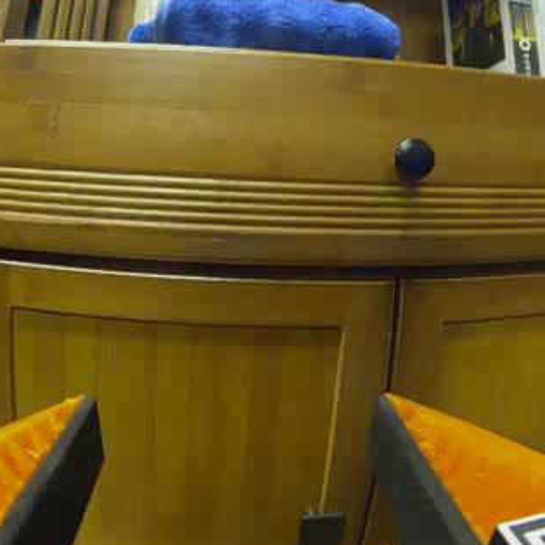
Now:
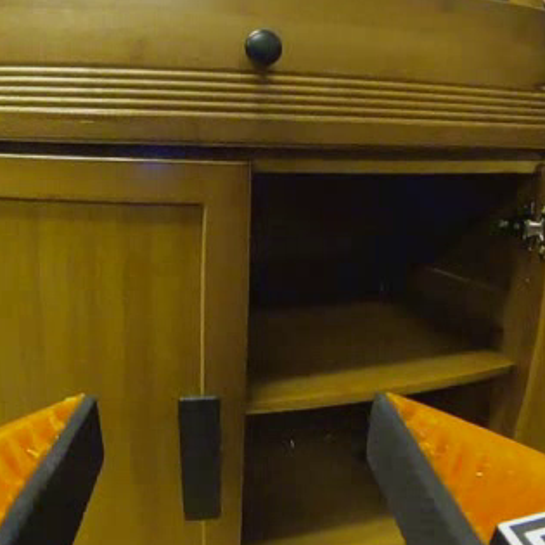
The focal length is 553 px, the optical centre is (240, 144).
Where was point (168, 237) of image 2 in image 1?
[300, 361]
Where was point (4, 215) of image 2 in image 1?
[118, 337]
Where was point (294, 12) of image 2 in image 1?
[439, 115]
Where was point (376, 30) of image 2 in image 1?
[521, 131]
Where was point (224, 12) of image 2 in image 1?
[364, 116]
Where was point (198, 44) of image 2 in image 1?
[338, 153]
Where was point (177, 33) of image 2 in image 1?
[314, 140]
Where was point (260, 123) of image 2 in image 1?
[404, 240]
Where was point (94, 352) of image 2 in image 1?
[211, 474]
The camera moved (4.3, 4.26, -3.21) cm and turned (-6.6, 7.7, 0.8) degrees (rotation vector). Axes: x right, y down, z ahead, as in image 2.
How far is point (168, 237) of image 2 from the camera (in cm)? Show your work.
Same point in image 1: (300, 361)
Lens distortion: too large to triangulate
Depth ≈ 35.7 cm
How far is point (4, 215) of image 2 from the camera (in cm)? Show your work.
Same point in image 1: (118, 337)
Lens distortion: too large to triangulate
Depth ≈ 33.5 cm
